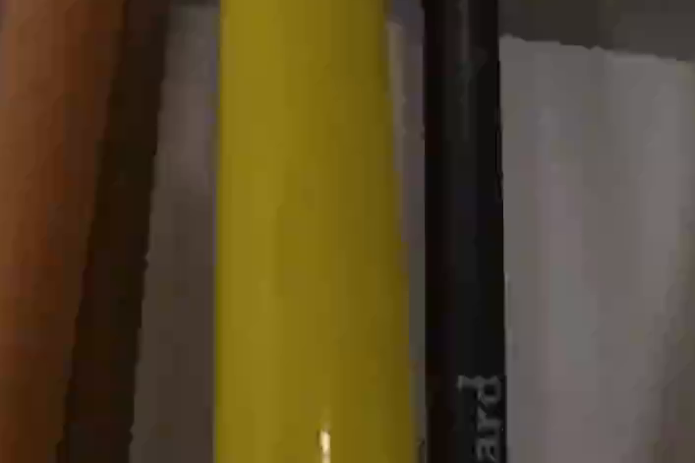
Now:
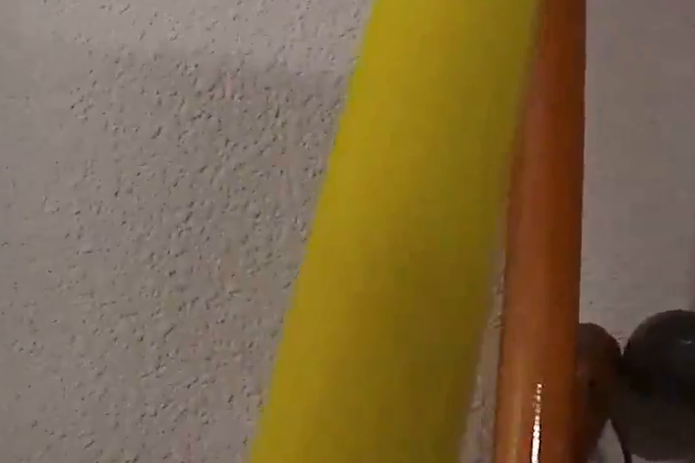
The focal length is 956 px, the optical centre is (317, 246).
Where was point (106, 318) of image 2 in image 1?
out of view
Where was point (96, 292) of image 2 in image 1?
out of view
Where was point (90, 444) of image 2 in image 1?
out of view
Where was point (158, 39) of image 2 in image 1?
out of view
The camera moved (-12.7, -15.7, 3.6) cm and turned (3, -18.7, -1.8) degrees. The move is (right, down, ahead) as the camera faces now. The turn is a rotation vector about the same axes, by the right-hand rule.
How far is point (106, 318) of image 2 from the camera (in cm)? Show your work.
Same point in image 1: out of view, so can't triangulate
Depth ~ 38.0 cm
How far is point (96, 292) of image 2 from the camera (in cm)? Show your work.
Same point in image 1: out of view, so can't triangulate
Depth ~ 38.2 cm
